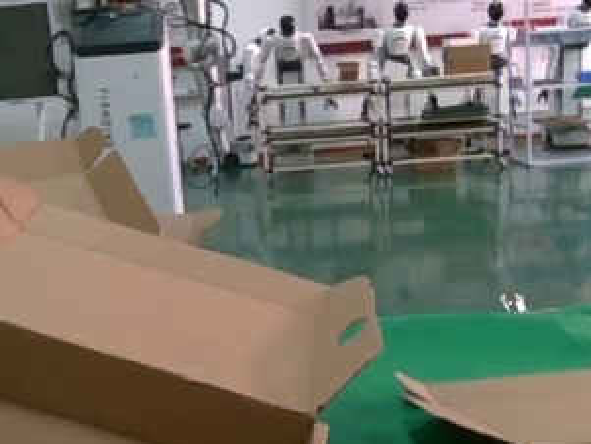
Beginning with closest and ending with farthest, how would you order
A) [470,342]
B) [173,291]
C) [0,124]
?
[173,291] < [470,342] < [0,124]

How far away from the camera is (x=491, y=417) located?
552 mm

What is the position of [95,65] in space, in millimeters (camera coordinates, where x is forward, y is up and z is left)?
(3658, 735, 949)

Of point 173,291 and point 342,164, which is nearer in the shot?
point 173,291

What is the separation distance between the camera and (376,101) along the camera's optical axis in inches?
232.79

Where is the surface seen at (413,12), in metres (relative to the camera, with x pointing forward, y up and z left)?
(6.473, 1.668, -0.935)

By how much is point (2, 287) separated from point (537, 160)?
5.790m

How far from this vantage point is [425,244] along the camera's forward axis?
13.305 ft

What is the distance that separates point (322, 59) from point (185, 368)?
5862 millimetres

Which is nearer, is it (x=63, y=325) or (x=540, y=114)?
(x=63, y=325)

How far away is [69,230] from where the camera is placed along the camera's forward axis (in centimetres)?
62.0

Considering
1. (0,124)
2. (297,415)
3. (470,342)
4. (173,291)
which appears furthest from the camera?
(0,124)

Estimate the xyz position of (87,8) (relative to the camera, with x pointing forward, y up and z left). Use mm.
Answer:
(3769, 1030, 1012)

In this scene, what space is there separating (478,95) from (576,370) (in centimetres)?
553.2

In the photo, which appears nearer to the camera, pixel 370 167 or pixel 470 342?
pixel 470 342

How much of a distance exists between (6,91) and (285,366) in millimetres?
5590

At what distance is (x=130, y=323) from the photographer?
0.481m

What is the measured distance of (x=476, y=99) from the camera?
596.5 centimetres

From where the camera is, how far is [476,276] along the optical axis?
3592 mm

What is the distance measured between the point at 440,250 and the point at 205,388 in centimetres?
363.0

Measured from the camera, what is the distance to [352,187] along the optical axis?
5306 millimetres

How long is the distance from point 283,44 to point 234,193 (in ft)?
4.385

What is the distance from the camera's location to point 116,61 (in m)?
3.690
